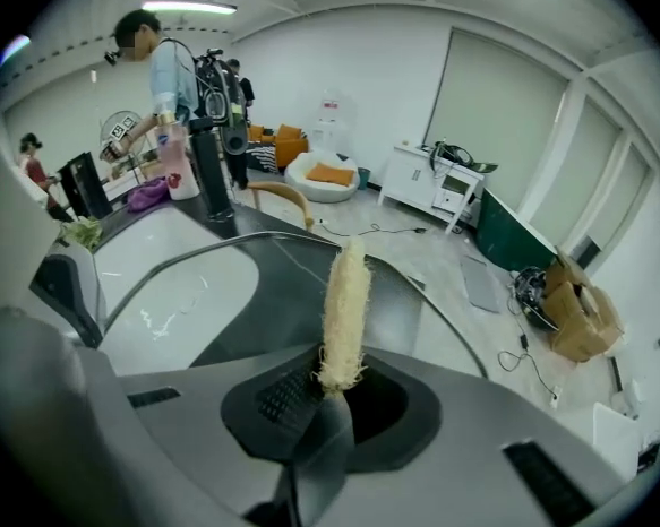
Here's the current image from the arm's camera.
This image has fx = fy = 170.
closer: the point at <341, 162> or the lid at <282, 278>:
The lid at <282, 278>.
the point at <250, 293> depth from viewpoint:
0.19 m.
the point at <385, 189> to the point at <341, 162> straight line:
0.75 m.
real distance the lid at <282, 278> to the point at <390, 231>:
1.70 m.
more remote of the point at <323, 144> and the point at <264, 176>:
The point at <264, 176>.
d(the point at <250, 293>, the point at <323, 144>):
2.65 m.
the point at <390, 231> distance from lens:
1.72 m.
